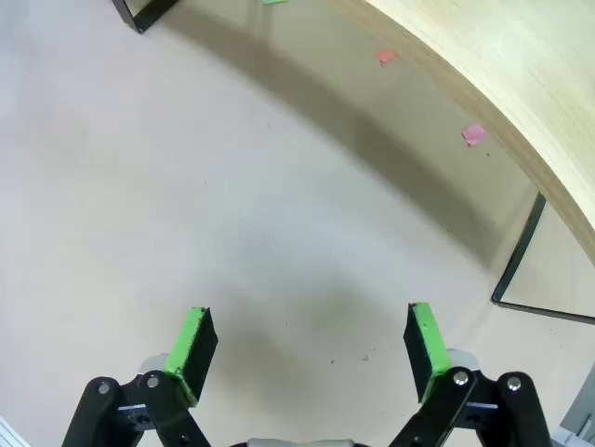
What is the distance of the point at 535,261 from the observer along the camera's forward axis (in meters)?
0.269

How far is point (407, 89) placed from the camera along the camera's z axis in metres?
0.264

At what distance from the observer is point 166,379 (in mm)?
92

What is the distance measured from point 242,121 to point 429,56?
0.175m

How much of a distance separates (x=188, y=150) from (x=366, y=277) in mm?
168

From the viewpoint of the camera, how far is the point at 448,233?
0.855 ft

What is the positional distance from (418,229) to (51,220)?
0.306 m

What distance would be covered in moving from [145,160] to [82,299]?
0.124 m

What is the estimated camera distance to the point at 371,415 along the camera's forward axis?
24.7 centimetres

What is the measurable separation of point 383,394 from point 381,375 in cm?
1.8

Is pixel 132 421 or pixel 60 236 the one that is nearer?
pixel 132 421

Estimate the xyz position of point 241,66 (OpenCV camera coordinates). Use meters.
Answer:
(-0.046, -0.135, 0.251)

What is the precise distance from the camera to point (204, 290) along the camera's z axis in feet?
0.787

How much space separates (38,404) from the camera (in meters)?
0.217

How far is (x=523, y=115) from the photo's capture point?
9.9 centimetres

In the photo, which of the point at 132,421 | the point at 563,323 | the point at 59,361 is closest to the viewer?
the point at 132,421

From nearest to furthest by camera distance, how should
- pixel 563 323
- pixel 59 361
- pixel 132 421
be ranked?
pixel 132 421 < pixel 59 361 < pixel 563 323

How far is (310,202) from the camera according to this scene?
0.251 metres

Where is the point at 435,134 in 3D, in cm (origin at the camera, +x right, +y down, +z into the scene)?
(12.0, -8.3, 26.4)

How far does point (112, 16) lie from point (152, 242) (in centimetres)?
22.7

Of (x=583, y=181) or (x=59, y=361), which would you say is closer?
(x=583, y=181)

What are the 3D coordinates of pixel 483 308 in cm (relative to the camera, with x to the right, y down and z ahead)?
(16.7, 6.9, 26.1)
